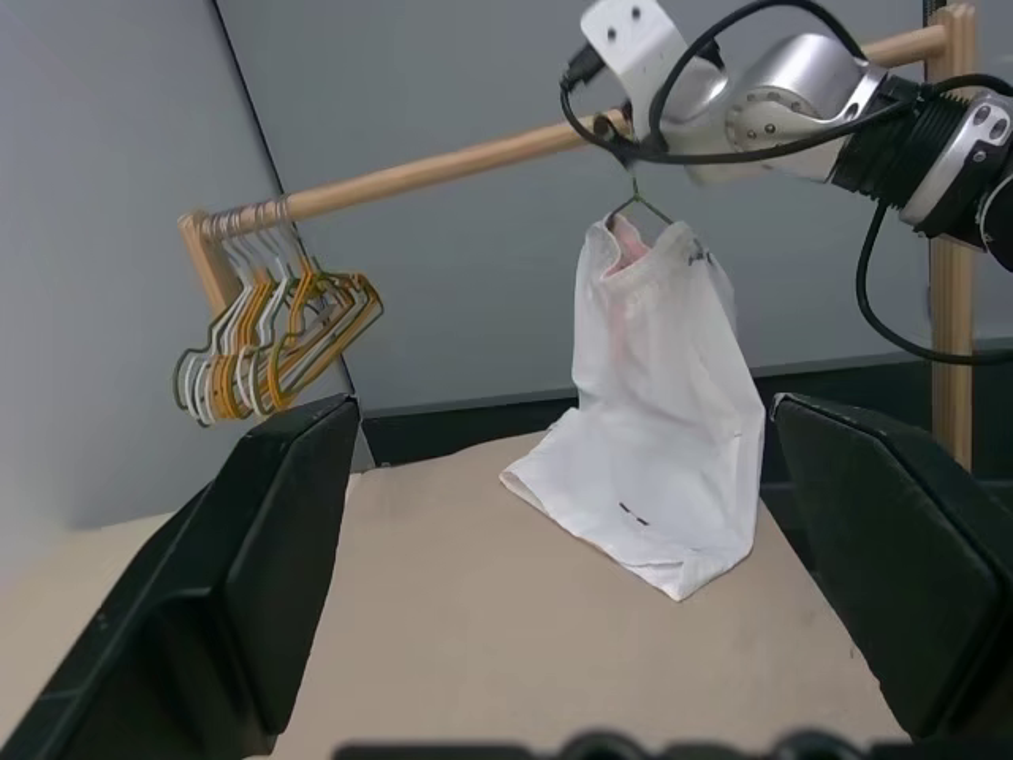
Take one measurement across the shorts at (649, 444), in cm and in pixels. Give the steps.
Real span: about 26.5 cm
Opposite edges: (610, 557), (715, 261)
Span in pixels = sqrt((715 - 610)^2 + (557 - 261)^2) = 314 px
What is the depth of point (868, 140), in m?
0.305
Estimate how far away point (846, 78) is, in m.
0.303
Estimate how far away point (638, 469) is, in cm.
58.8
